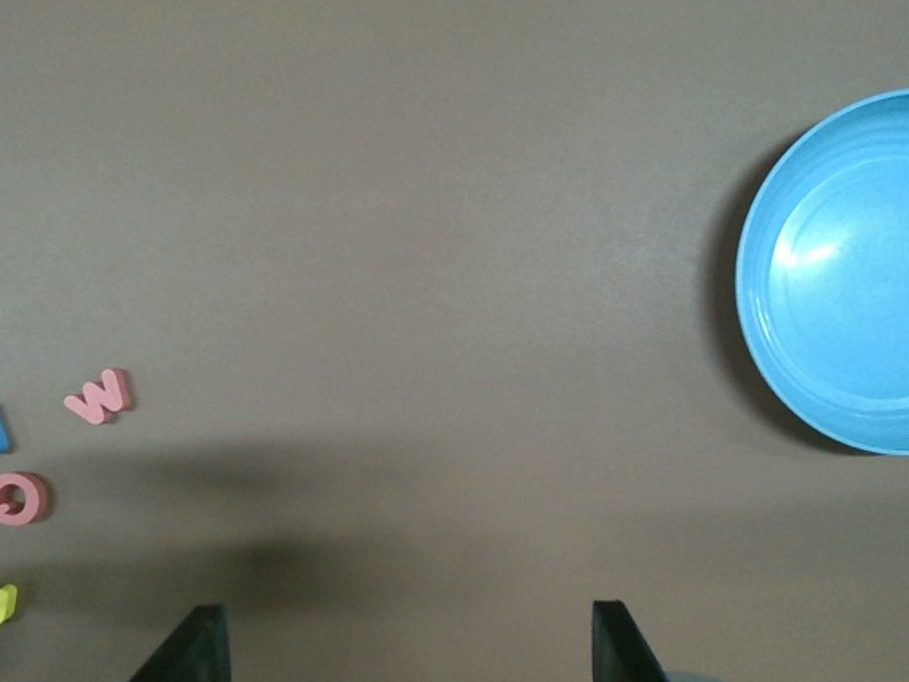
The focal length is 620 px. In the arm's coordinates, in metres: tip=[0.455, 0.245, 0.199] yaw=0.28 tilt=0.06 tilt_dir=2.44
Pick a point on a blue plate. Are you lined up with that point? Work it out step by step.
Blue plate: at (873, 272)
Where the gripper would land: (443, 464)
Gap right in the image ≈ 0.249 m
Gap up in the image ≈ 0.110 m
Image right, in the arm's axes = (cos(yaw), sin(yaw)) = (cos(0.28), sin(0.28)) = (0.961, 0.276)
Image up, in the arm's axes = (-sin(yaw), cos(yaw)) = (-0.276, 0.961)
Move = gap right × image right + gap up × image up = 0.249 × (0.961, 0.276) + 0.110 × (-0.276, 0.961) = (0.209, 0.174) m
Target = tip + move = (0.455, 0.245) + (0.209, 0.174) = (0.664, 0.419) m
Length of the move = √(0.209² + 0.174²) = 0.272 m
Lined up (within 0.02 m)? 0.272 ≥ 0.02, so no
